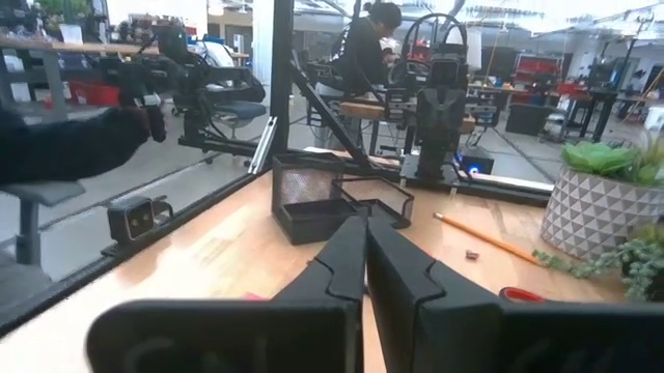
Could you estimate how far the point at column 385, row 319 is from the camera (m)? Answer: Approx. 0.082 m
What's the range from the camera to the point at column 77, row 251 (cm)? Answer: Approx. 163.9 cm
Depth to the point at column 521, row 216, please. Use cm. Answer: Approx. 63.7 cm
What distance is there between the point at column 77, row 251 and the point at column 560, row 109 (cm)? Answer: Approx. 522.5 cm
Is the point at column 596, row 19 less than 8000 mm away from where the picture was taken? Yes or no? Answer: Yes
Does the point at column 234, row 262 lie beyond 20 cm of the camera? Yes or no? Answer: Yes
